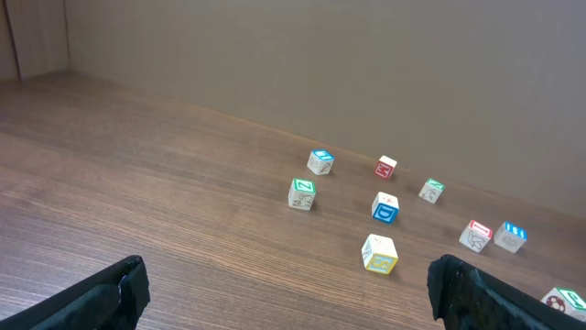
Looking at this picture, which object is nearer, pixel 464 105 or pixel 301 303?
pixel 301 303

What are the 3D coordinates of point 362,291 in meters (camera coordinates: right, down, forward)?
(0.072, 0.133, 0.313)

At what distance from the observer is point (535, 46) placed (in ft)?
1.654

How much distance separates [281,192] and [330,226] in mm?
87

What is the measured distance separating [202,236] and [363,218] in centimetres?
22.6

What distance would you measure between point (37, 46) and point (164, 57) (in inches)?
8.86

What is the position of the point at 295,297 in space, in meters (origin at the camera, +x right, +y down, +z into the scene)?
(0.001, 0.127, 0.287)

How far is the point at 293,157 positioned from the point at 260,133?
0.095 meters

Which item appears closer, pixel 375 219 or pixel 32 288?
pixel 32 288

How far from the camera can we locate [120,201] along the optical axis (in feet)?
1.103

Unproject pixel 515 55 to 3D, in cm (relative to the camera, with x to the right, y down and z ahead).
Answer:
(38.7, -19.3, 51.3)

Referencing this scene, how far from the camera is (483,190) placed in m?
0.633

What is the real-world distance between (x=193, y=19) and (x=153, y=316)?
0.515 metres

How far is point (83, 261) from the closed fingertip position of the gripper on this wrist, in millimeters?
256

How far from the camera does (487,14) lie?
1.613 feet

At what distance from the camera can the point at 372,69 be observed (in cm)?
55.5

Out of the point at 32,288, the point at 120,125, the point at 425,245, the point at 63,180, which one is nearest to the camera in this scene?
the point at 32,288

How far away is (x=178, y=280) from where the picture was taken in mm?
271

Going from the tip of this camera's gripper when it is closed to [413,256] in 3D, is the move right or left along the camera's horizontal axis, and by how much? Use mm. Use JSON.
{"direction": "right", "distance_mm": 156}

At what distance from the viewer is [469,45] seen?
0.516 meters

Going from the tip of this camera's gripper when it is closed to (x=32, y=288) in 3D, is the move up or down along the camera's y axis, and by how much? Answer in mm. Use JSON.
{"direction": "down", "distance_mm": 63}

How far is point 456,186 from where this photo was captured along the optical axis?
0.615 meters

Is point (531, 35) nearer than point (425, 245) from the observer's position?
No

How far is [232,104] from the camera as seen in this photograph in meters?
0.622

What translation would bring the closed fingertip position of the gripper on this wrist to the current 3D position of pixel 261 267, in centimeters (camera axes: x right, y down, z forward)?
(-3.3, 7.1, 21.3)

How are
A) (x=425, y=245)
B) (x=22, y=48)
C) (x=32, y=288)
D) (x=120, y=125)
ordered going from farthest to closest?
(x=22, y=48)
(x=120, y=125)
(x=425, y=245)
(x=32, y=288)

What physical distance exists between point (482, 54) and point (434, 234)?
1.090 ft
